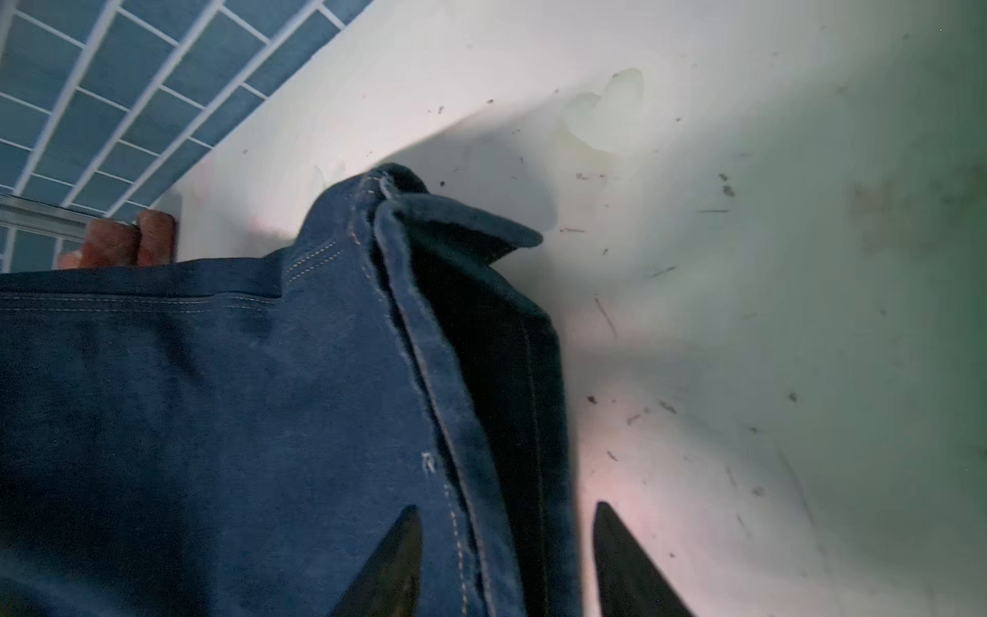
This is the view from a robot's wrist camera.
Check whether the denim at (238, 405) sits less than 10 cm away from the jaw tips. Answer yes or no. no
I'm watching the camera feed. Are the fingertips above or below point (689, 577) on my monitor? above
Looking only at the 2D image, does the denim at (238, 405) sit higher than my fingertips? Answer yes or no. yes
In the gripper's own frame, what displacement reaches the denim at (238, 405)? left: 14.8 cm; down: 4.3 cm; forward: 9.6 cm
